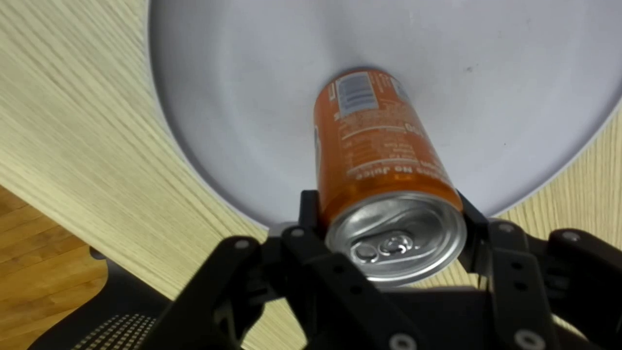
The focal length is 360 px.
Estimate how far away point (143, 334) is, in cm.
67.6
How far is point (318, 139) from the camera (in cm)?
17.2
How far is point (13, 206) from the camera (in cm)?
118.5
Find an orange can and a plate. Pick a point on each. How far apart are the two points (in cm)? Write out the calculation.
Orange can: at (389, 198), depth ≈ 11.9 cm
Plate: at (506, 66), depth ≈ 20.3 cm
Gap across the image ≈ 11.0 cm
Depth gap = 20.3 − 11.9 = 8.4 cm
Total distance = √(gap across the image² + depth gap²) = √(11.0² + 8.4²) = 13.8 cm
